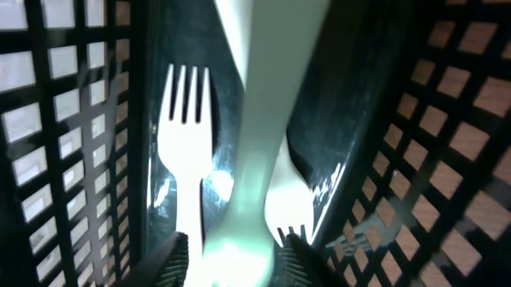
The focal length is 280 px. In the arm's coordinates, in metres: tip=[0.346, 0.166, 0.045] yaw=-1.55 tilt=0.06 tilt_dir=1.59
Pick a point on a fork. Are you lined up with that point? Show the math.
Fork: pixel (184, 137)
Spot straight below the gripper: (241, 177)
Error right in the picture ≈ -0.026 m
Error up in the picture ≈ 0.026 m
Picture right, in the arm's axes = (cos(yaw), sin(yaw)) = (cos(-1.55), sin(-1.55)) = (0.021, -1.000)
Picture up, in the arm's axes = (-sin(yaw), cos(yaw)) = (1.000, 0.021)
Move = error right * picture right + error up * picture up = -0.026 * (0.021, -1.000) + 0.026 * (1.000, 0.021) = (0.025, 0.027) m
Goal = tip + move = (0.346, 0.166) + (0.025, 0.027) = (0.371, 0.193) m
Length of the move = sqrt(0.025^2 + 0.027^2) = 0.037 m
Lined up (within 0.02 m)? 0.037 >= 0.02, so no
